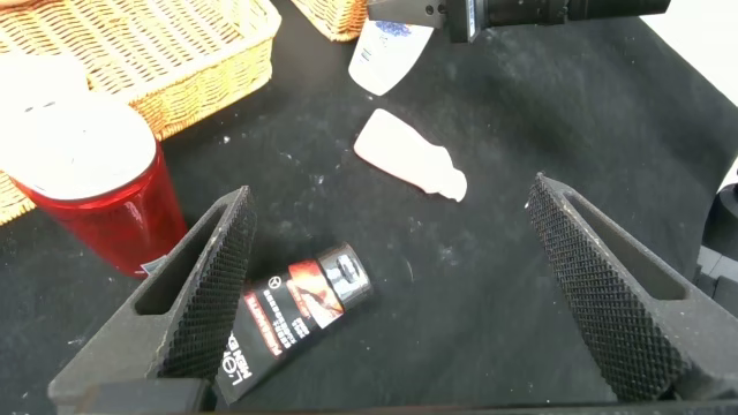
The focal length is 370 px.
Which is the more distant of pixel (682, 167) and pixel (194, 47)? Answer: pixel (682, 167)
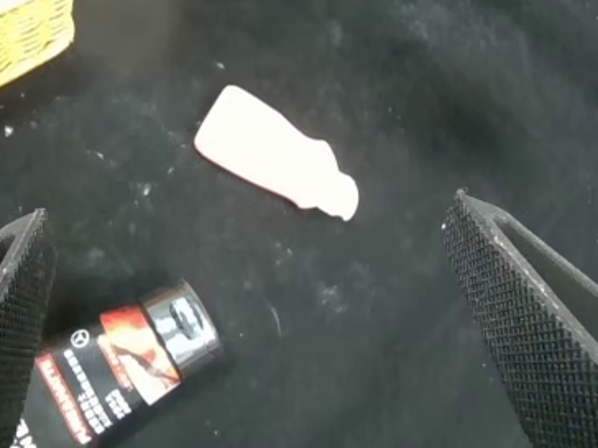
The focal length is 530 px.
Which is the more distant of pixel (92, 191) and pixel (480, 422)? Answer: pixel (480, 422)
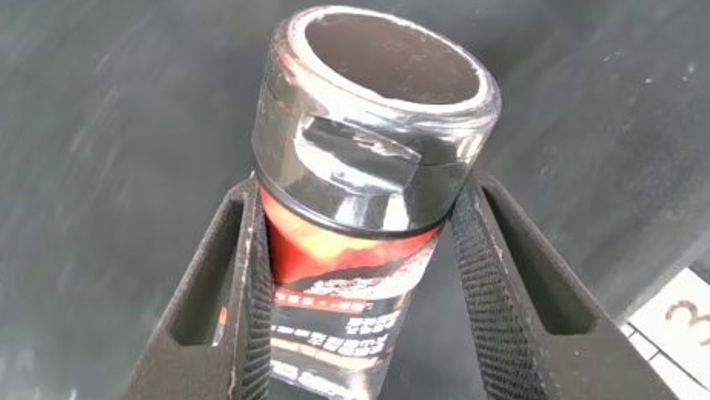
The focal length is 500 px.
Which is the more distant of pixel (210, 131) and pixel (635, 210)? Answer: pixel (635, 210)
